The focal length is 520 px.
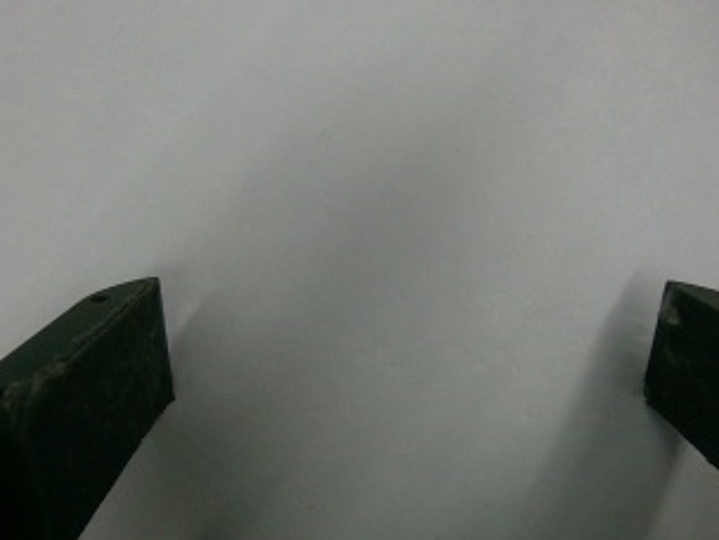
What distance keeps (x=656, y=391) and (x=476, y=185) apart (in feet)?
0.168

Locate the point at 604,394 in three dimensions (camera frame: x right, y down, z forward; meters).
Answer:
(0.046, 0.023, 0.095)

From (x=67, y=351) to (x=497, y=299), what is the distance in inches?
2.90

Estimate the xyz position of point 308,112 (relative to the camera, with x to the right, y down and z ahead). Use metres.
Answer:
(-0.011, -0.035, 0.113)

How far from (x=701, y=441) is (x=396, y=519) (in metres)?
0.051

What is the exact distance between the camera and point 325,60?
116 millimetres

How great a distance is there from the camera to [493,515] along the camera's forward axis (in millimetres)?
90

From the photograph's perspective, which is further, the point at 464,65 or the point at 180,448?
the point at 464,65

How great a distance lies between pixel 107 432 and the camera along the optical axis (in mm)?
67

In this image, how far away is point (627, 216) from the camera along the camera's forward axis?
105mm

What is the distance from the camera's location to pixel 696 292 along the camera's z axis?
78 mm

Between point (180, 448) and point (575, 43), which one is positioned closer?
point (180, 448)

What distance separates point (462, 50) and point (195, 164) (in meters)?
0.065

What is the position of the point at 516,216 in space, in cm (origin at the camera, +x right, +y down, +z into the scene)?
(3.2, -1.1, 10.5)

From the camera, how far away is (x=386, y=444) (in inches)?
3.68

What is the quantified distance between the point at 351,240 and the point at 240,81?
4.5 cm

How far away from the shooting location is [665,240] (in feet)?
0.340

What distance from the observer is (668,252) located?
0.103 metres

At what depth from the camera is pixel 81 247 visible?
10.5 cm

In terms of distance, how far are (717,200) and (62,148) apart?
140 mm

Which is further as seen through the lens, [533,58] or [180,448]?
[533,58]
